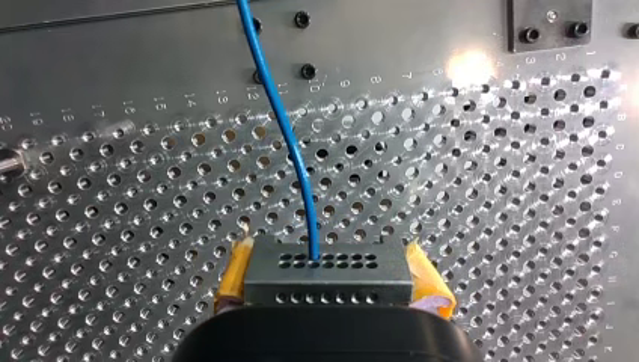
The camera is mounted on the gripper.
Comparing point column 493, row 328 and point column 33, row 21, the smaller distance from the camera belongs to point column 33, row 21.
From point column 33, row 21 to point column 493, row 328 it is 37.6 centimeters.
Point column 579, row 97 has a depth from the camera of 30.2 centimeters.
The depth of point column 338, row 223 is 31.9 centimeters.
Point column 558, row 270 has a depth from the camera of 33.4 centimeters.
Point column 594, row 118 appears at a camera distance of 30.6 centimeters.
